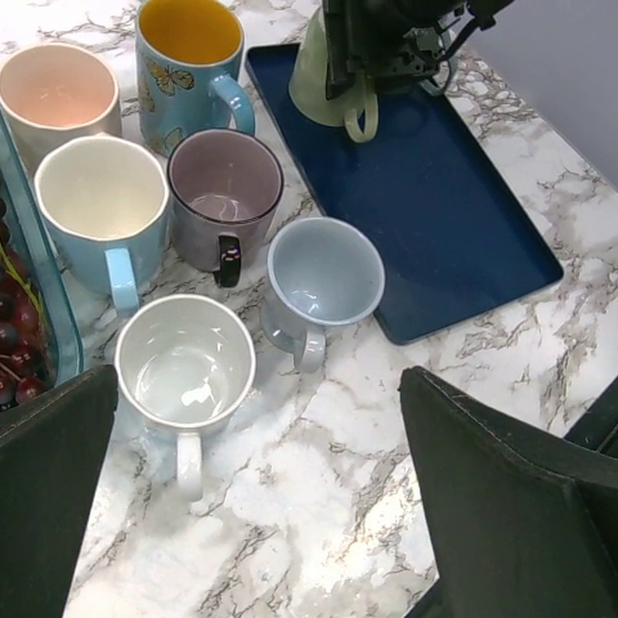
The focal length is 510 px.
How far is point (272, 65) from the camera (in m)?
0.56
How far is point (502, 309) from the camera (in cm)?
49.4
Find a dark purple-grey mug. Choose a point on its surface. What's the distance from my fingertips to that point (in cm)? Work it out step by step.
Where the fingertips would meet: at (257, 379), depth ≈ 14.9 cm
Dark purple-grey mug: at (225, 177), depth ≈ 43.3 cm
Ahead = object depth - fingertip depth = 43.3 - 14.9 = 28.4 cm
Right of the fingertips ≈ -3.9 cm
Down from the fingertips ≈ -13.7 cm
Straight-line distance = √(ahead² + right² + down²) = √(28.4² + (-3.9)² + (-13.7)²) = 31.8 cm
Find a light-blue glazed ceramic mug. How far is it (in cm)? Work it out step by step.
Location: (191, 39)
Opposite edges: (138, 80), (240, 67)
Apparent span = √((240 - 138)² + (80 - 67)²) = 103 px
Physical span ≈ 8.5 cm
Distance = focal length × physical span / apparent span = 510 × 8.5 / 103 = 42.1 cm
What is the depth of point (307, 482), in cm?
39.0
